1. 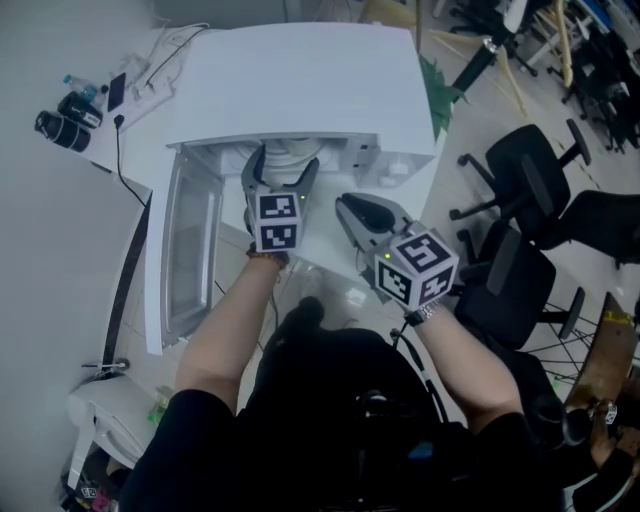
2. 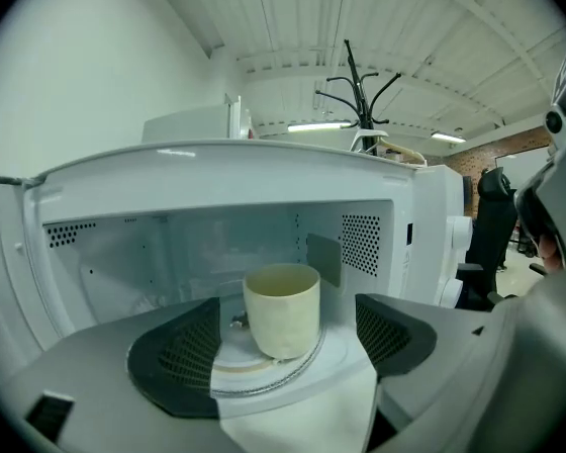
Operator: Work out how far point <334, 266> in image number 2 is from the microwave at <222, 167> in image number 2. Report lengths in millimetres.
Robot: Roughly 196 millimeters
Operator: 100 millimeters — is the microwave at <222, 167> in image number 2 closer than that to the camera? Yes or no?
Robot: Yes
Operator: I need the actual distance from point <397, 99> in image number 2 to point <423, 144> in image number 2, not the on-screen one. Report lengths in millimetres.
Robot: Roughly 2016 millimeters
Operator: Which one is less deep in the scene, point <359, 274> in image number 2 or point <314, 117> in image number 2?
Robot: Point <359, 274> in image number 2
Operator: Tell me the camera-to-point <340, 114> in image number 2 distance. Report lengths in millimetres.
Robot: Roughly 2629 millimeters
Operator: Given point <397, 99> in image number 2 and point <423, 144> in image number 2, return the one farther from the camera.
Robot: Point <423, 144> in image number 2
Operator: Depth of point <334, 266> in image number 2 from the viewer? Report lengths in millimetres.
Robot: Roughly 213 millimeters
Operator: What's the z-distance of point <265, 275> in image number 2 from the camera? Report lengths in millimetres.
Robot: Roughly 173 millimeters
